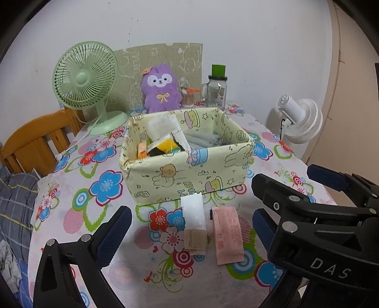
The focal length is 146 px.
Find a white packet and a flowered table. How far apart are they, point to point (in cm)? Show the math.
White packet: at (194, 213), depth ≈ 20.6 cm
Flowered table: at (136, 260), depth ≈ 16.2 cm
Difference across the image ≈ 10.3 cm
Depth difference = 20.6 − 16.2 = 4.4 cm
Straight-line distance = √(difference across the image² + depth difference²) = √(10.3² + 4.4²) = 11.2 cm
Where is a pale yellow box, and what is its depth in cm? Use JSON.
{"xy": [189, 175], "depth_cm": 19.8}
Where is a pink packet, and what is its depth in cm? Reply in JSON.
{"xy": [227, 234], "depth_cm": 18.6}
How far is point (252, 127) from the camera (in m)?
0.444
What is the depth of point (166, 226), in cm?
20.6
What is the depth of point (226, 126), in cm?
27.1
